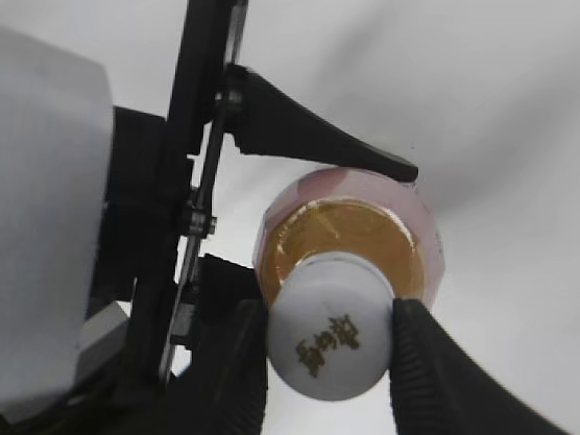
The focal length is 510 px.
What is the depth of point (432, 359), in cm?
8.9
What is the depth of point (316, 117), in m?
0.193
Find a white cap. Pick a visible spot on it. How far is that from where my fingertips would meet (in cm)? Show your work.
Where the fingertips would meet: pixel (331, 338), depth ~ 12.1 cm
White cap: pixel (330, 315), depth ~ 11.9 cm
Ahead = object depth - fingertip depth = 11.9 - 12.1 = -0.2 cm
Right of the fingertips ~ 0.0 cm
Down from the fingertips ~ -0.6 cm
Total distance = sqrt(ahead**2 + right**2 + down**2) = sqrt((-0.2)**2 + 0.0**2 + (-0.6)**2) = 0.6 cm
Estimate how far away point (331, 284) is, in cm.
12.0
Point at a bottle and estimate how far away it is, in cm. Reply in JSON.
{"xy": [348, 240], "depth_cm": 16.2}
